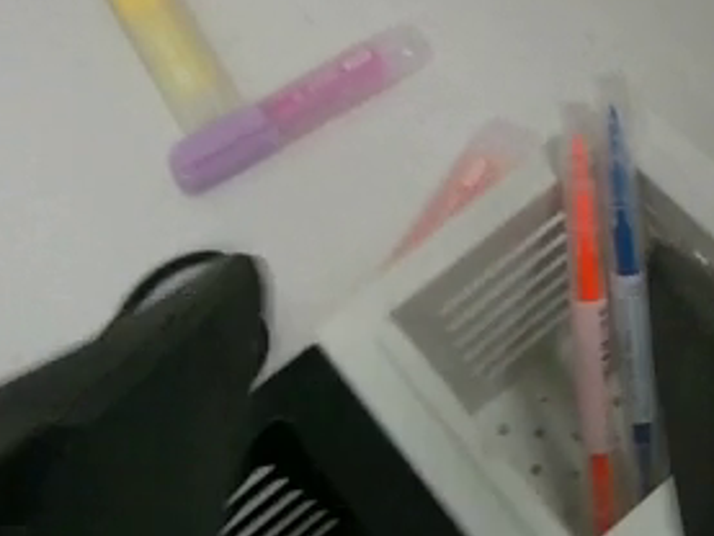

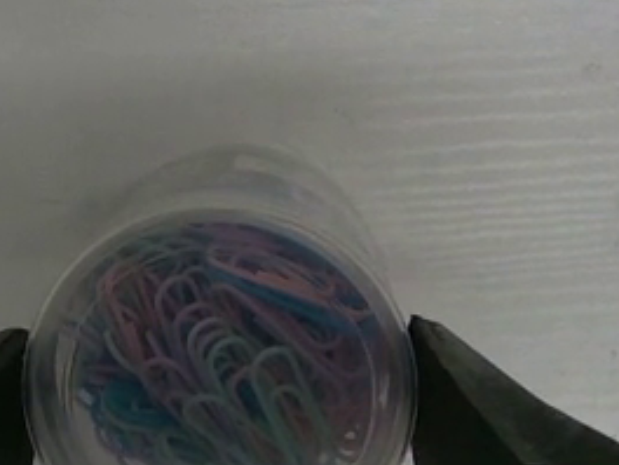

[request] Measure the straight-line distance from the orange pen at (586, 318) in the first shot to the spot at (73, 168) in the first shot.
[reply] Close to 278 mm.
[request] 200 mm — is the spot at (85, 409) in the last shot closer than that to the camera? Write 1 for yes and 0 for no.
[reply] 1
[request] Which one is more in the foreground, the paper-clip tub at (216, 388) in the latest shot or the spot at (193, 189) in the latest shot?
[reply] The paper-clip tub at (216, 388) in the latest shot is nearer the lens.
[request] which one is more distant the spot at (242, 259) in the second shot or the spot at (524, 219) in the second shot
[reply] The spot at (524, 219) in the second shot is the more distant one.
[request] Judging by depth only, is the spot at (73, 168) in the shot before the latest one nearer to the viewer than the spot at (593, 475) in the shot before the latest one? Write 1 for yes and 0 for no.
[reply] 0
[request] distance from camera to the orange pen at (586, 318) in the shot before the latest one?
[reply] I'd say 268 mm.
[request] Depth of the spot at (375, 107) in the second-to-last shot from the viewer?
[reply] Roughly 442 mm from the viewpoint.
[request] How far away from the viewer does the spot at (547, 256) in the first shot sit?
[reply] It's roughly 285 mm from the lens.
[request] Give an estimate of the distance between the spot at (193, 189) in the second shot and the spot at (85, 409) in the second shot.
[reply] I get 51 mm.
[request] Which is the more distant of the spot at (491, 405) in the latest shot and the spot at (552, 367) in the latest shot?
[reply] The spot at (552, 367) in the latest shot sits farther back.
